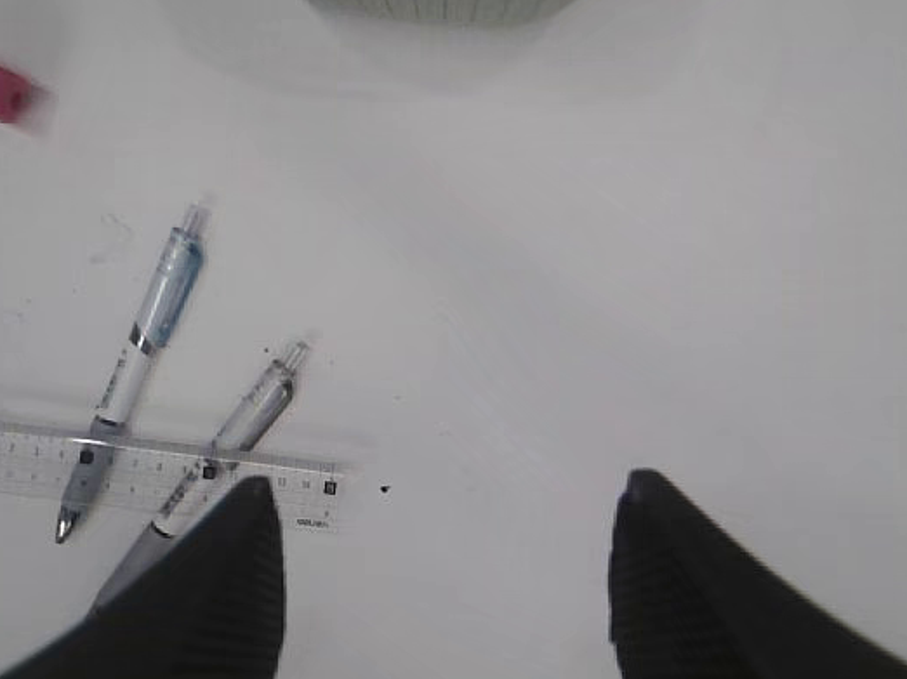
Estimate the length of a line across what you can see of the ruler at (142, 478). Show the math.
Physical size ≈ 3.0 cm
Edge pixels: (139, 510), (147, 439)
Size in the image = √((147 − 139)² + (510 − 439)²) = 71 px
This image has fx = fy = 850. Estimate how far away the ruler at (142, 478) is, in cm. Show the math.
Distance = focal length × physical size ÷ size in the image = 850 × 3.0 ÷ 71 = 35.9 cm
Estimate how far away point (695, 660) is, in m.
0.088
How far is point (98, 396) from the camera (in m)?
0.364
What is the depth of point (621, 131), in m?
0.362
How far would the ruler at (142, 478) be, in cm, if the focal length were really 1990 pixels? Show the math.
Distance = focal length × physical size ÷ size in the image = 1990 × 3.0 ÷ 71 = 84.1 cm
